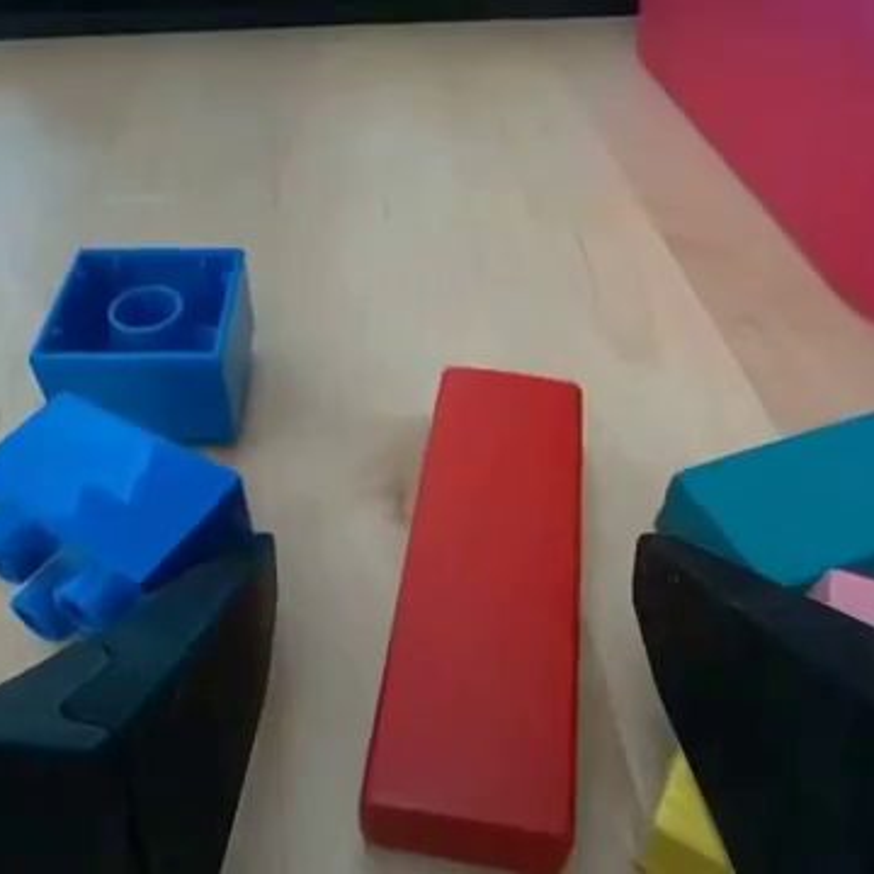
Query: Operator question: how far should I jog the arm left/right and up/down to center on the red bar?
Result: Right 0.4 cm, down 0.1 cm.
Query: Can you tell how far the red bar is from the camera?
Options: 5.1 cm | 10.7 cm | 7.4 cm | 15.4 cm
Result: 10.7 cm
